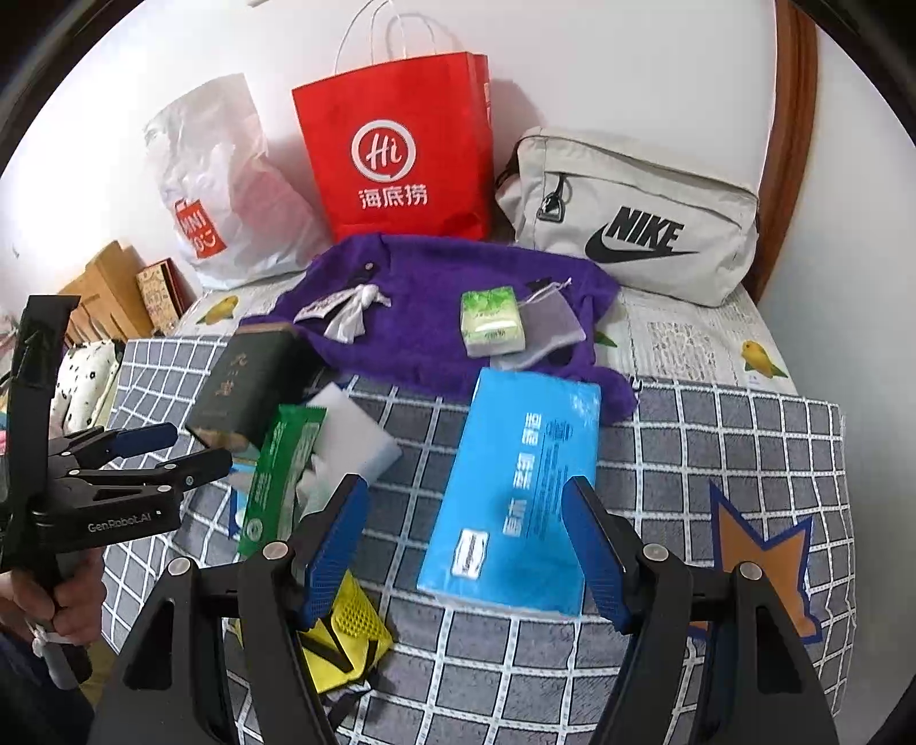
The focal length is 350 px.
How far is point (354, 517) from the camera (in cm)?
9.8
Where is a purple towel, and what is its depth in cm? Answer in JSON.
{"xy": [424, 360], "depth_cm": 28.5}
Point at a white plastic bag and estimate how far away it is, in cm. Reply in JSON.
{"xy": [243, 223], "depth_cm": 36.0}
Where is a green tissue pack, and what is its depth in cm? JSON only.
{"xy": [491, 321], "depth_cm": 32.2}
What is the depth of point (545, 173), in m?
0.360
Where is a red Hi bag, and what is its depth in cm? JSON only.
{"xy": [399, 138], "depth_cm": 33.4}
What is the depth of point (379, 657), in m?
0.173
